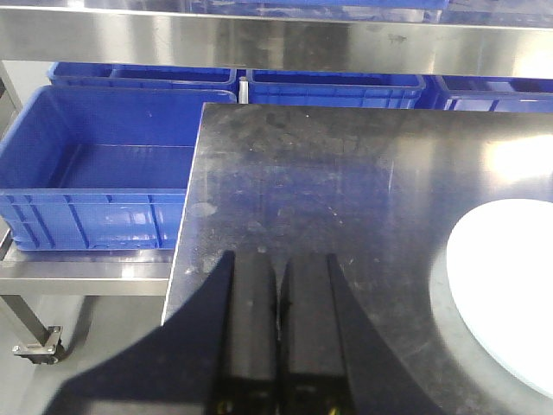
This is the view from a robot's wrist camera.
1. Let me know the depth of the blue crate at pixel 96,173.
947mm
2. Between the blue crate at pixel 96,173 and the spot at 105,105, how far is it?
149mm
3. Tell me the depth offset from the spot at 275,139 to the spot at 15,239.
333mm
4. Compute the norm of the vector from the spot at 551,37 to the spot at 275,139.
301mm
